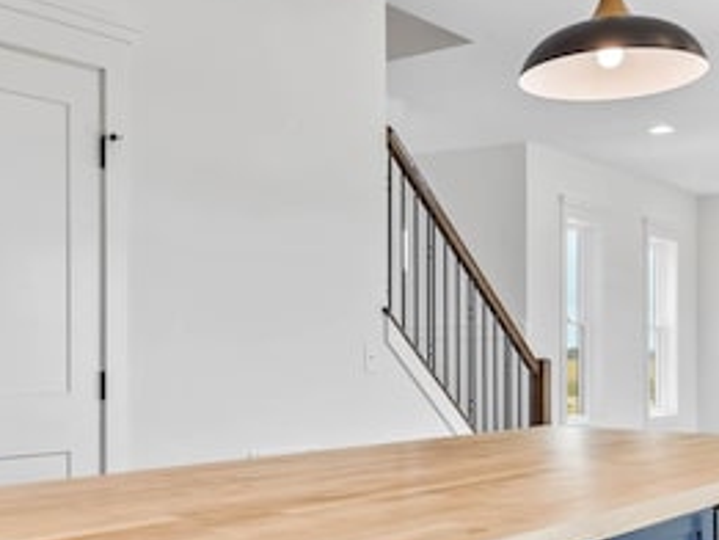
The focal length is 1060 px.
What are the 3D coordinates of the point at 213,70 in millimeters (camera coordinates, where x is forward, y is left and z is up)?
(3754, 516, 691)

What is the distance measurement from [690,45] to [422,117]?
4530 mm

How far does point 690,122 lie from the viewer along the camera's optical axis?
7.26 metres

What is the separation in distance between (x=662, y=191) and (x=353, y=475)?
8219 millimetres

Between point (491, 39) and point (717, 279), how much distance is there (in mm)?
5737

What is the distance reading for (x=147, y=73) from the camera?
3.49 metres

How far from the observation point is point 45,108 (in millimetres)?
3117

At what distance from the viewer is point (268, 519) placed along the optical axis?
1473 millimetres

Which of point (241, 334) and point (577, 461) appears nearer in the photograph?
point (577, 461)

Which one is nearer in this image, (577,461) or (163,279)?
(577,461)

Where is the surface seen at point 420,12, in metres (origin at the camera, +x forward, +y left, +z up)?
(4.94, -0.26, 1.14)

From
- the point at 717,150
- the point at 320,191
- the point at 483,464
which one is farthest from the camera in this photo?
the point at 717,150

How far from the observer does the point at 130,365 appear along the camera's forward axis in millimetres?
3317

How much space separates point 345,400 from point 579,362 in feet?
14.6

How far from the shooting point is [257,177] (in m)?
3.90

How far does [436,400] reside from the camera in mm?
4829

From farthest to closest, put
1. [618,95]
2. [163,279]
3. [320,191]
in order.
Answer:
[320,191]
[163,279]
[618,95]

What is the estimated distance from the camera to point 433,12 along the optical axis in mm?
4934

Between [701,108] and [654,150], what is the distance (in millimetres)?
1307

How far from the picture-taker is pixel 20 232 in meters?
3.01

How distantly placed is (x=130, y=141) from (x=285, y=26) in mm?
964

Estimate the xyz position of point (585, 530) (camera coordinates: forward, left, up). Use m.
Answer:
(1.52, -0.32, -0.37)

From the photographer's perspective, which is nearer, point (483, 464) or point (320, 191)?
point (483, 464)
